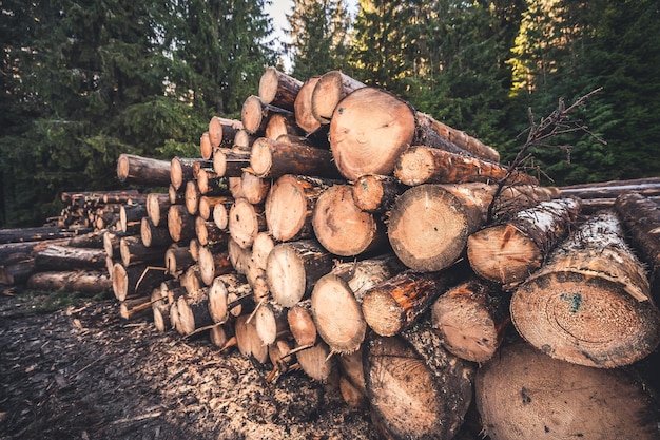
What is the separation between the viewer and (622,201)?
2.95 m

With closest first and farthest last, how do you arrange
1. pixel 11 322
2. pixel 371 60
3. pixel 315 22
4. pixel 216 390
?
pixel 216 390 → pixel 11 322 → pixel 371 60 → pixel 315 22

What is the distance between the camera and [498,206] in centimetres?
186

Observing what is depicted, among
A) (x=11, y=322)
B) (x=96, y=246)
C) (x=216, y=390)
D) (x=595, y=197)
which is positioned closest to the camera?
(x=216, y=390)

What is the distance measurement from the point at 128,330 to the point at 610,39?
47.7 feet

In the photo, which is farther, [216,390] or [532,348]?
[216,390]

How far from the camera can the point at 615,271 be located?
108 centimetres

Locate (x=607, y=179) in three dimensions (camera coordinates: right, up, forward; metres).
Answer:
(8.57, 1.24, 8.35)

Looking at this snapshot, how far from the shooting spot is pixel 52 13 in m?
9.39

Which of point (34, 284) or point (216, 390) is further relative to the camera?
point (34, 284)

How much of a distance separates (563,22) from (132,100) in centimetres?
1629

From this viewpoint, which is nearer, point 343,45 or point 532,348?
point 532,348

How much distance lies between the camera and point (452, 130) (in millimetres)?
3377

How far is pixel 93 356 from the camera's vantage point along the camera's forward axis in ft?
9.21

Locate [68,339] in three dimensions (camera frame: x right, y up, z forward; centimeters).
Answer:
(-304, -138, 314)

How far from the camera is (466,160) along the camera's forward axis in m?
2.11

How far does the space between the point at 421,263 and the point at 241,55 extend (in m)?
8.88

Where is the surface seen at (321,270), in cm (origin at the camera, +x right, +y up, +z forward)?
(-7, -39, 210)

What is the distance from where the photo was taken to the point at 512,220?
1.43 metres

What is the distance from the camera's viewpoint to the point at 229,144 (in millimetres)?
3162

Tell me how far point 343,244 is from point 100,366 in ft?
8.93

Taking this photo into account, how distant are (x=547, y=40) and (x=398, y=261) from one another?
13.8 metres

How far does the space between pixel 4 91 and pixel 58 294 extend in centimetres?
1193
